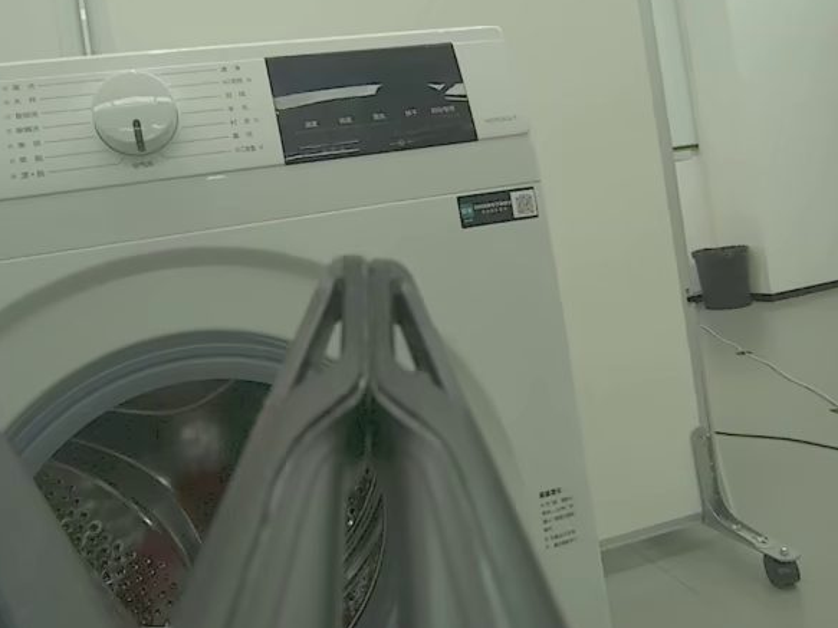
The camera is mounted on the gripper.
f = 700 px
- Confirm or deny: the dial located at <131, 108> is wider than 0.081 m.
= No.
